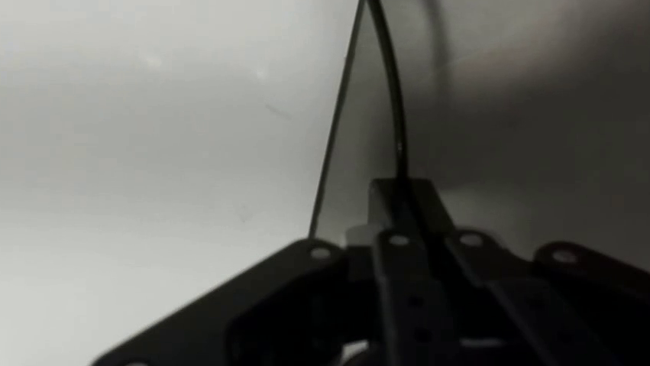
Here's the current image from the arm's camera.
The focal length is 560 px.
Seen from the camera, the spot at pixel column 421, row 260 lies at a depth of 121 mm.
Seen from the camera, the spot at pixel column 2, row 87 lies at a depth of 187 mm.
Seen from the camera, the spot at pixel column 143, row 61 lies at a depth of 193 mm.
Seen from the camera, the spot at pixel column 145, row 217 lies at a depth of 196 mm.
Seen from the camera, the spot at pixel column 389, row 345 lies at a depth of 88 mm.
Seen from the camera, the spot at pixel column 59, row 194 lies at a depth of 192 mm.
